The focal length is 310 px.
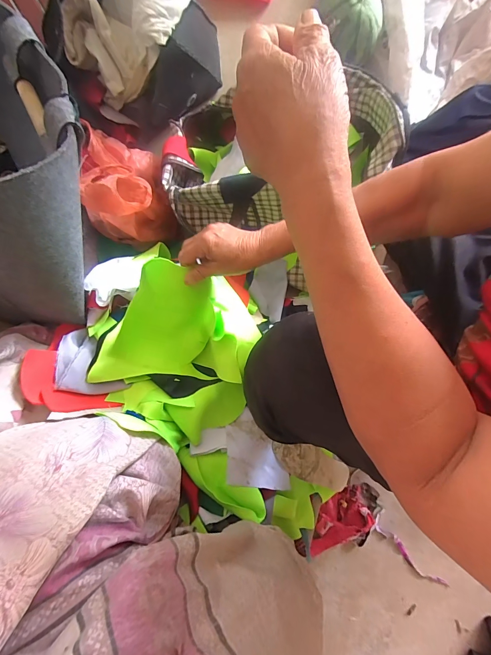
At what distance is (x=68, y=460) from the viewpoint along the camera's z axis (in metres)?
0.368

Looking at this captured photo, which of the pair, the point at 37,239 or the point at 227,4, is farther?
the point at 227,4

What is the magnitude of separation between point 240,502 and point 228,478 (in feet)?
0.132

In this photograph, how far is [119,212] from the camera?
52.3 cm

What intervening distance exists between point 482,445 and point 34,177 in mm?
443

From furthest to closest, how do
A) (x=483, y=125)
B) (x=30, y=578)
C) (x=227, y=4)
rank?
(x=227, y=4) > (x=483, y=125) > (x=30, y=578)

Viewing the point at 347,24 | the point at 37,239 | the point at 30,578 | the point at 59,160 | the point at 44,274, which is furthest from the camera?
the point at 347,24

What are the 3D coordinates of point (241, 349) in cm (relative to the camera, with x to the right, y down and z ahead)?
(-0.6, 3.4, 46.8)

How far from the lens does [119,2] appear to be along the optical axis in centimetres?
59.5

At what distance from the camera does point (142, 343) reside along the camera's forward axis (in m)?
0.492

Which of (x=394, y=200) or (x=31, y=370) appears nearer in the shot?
(x=394, y=200)

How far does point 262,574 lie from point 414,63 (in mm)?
1093

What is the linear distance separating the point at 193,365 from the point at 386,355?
0.396 meters

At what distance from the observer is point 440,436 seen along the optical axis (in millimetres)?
180

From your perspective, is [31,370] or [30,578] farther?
[31,370]

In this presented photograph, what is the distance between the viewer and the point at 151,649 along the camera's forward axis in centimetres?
26.5

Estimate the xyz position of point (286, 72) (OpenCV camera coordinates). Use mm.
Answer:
(22, -140, 169)

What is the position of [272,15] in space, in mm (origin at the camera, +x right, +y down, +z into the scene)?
(76, -879, 871)

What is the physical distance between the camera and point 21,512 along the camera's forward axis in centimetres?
31.1

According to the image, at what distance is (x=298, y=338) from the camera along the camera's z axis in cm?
24.4

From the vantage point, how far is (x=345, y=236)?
0.171 meters

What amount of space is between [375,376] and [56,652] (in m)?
0.350

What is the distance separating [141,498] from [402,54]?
3.469 feet
